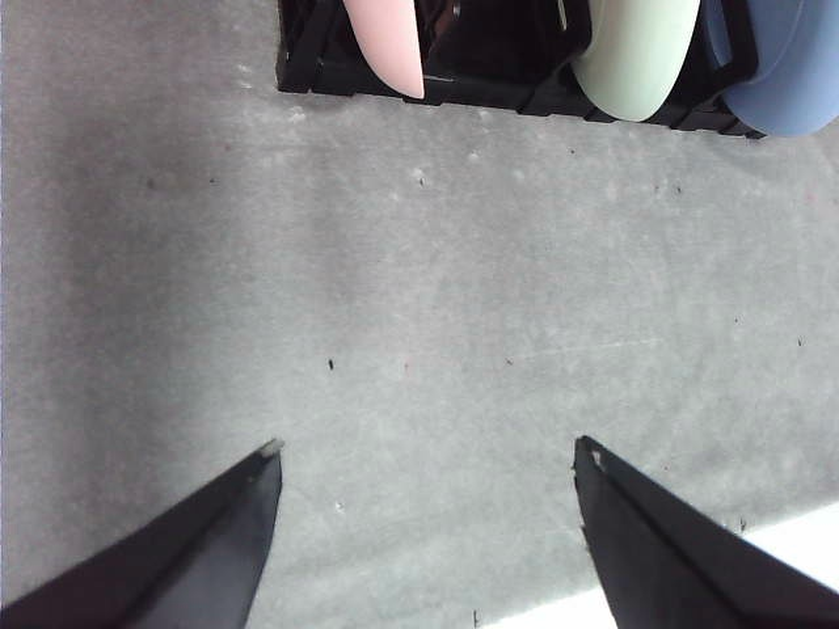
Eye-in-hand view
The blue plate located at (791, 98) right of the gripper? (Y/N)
Y

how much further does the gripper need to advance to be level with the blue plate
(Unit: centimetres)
29.9 cm

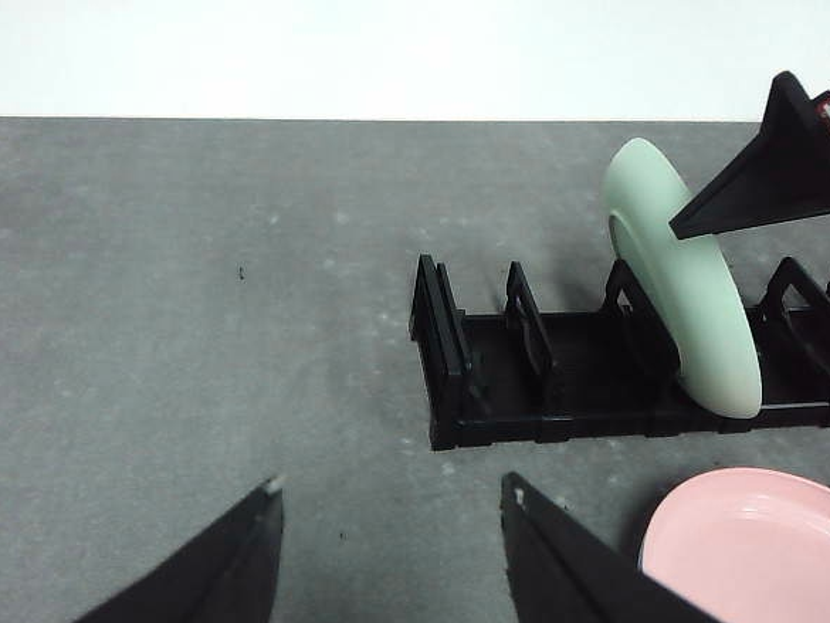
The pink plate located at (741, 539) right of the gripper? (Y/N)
Y

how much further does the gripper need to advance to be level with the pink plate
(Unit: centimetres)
23.2 cm

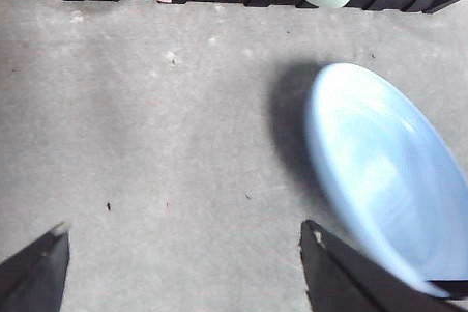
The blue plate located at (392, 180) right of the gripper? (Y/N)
Y

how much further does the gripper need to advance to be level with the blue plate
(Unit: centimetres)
26.1 cm

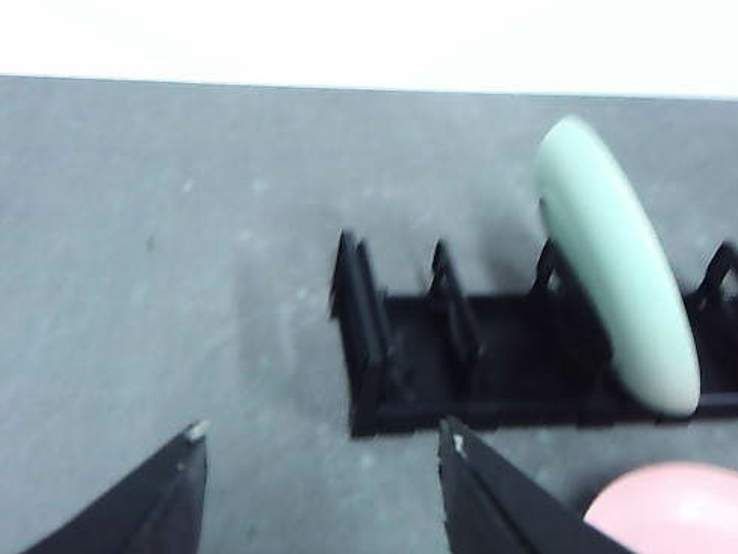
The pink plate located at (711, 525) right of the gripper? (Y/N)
Y

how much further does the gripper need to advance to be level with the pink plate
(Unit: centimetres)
23.1 cm

